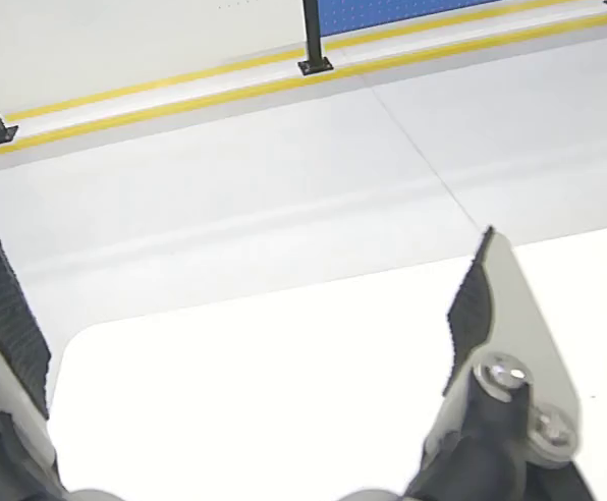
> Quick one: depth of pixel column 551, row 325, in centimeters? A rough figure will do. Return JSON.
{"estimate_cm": 43}
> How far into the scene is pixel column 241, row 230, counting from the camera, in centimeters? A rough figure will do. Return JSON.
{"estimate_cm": 144}
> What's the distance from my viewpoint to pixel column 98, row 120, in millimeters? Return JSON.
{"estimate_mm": 1920}
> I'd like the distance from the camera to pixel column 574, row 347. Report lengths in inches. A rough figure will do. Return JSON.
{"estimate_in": 16}
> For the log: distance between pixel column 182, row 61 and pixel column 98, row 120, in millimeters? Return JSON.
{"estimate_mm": 436}
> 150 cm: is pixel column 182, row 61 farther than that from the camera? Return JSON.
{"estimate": true}
